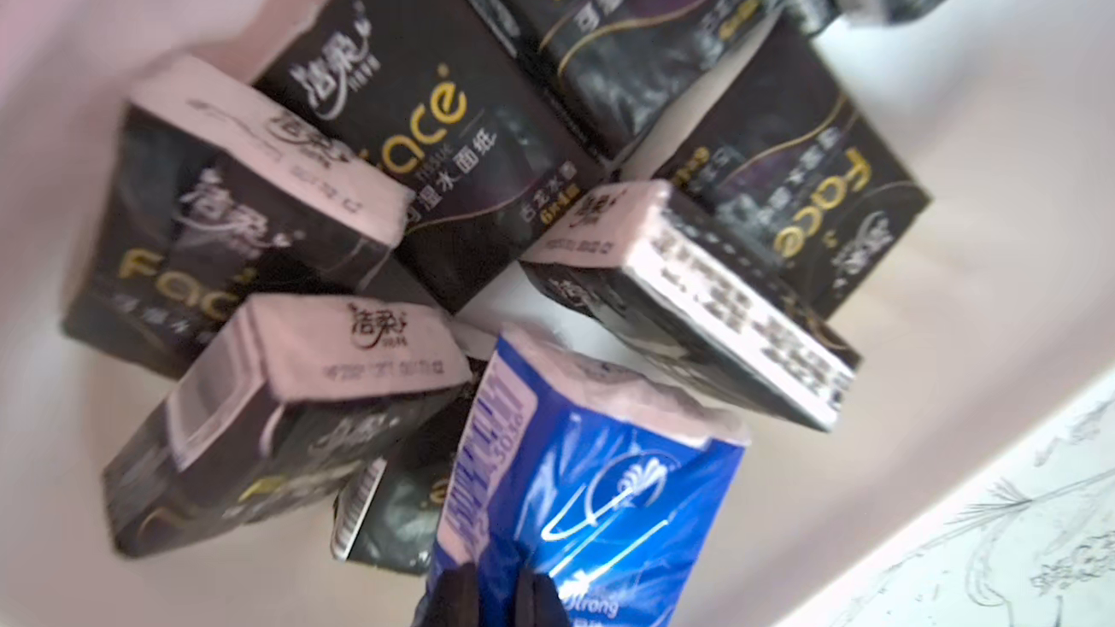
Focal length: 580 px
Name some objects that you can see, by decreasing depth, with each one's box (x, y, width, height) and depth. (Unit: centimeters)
1. black tissue pack: [332, 355, 154, 220], 14.4 cm
2. black tissue pack: [646, 20, 284, 299], 12.5 cm
3. black tissue pack: [521, 180, 337, 251], 10.3 cm
4. black tissue pack: [62, 56, 348, 322], 9.4 cm
5. black tissue pack: [103, 295, 368, 263], 8.9 cm

